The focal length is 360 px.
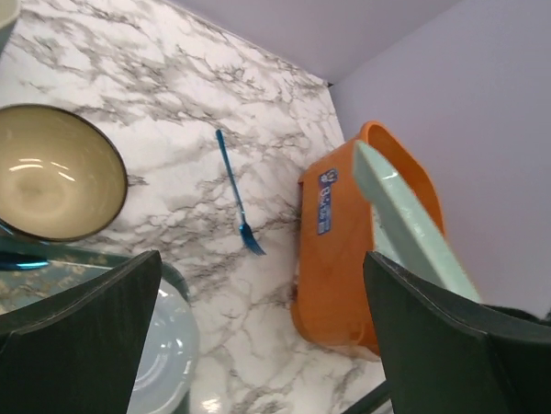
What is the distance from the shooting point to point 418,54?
83.2 cm

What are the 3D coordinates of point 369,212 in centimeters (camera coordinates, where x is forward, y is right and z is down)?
(49.7, 13.0, 0.8)

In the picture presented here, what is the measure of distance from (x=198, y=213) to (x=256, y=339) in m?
0.191

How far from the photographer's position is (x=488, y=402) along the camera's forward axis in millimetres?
63

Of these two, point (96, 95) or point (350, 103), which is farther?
point (350, 103)

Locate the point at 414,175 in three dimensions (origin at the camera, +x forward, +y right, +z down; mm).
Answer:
(731, 284, -64)

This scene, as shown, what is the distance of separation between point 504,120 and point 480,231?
227 mm

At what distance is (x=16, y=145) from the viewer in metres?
0.328

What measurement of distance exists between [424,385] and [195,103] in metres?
0.548

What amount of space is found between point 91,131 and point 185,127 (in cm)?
18.7

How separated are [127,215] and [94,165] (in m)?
0.076

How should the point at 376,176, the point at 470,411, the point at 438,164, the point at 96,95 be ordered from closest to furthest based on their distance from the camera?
the point at 470,411 < the point at 376,176 < the point at 96,95 < the point at 438,164

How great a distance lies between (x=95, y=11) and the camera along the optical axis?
1.607 feet

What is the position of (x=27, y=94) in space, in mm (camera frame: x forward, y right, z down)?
(387, -268, -121)

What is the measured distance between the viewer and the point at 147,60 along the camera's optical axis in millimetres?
527

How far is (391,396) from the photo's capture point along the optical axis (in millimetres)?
114

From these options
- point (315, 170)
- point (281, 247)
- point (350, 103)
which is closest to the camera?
point (281, 247)

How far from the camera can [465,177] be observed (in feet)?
2.487

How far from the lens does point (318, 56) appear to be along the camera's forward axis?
0.859 metres

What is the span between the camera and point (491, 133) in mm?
728

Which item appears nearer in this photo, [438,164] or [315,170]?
[315,170]

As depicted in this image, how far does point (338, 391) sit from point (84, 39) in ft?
2.073

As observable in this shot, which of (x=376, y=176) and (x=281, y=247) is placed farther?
(x=281, y=247)
